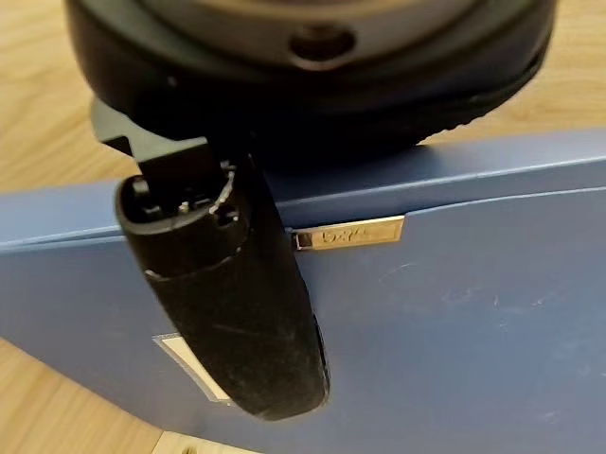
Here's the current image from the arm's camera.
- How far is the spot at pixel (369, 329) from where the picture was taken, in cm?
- I'd say 9.8 centimetres.
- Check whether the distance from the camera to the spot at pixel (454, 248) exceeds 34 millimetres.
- yes
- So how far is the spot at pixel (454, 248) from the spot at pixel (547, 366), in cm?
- That's roughly 7.9 centimetres.
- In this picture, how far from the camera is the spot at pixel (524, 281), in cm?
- Depth: 8.8 centimetres.
